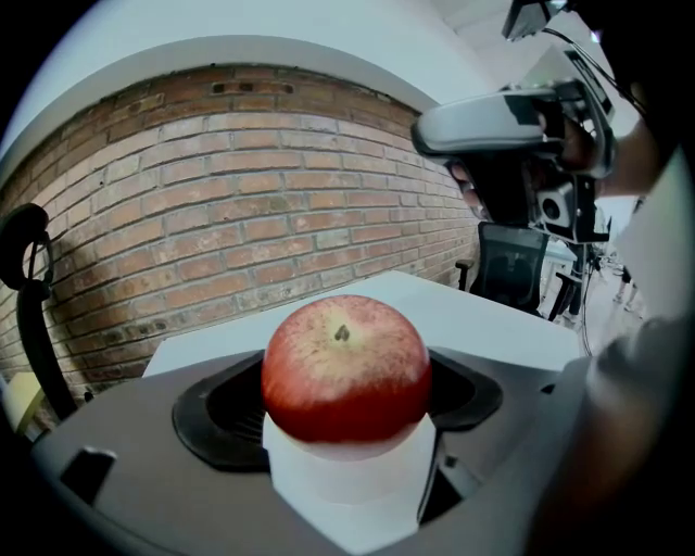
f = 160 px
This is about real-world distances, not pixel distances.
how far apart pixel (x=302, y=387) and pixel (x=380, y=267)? I'd say 0.55 m.
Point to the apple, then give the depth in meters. (x=345, y=368), 0.07 m
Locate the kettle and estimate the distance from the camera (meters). I can't tell, because I don't see any kettle.
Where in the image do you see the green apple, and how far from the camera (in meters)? I'd need a view that shows the green apple, and this one doesn't.
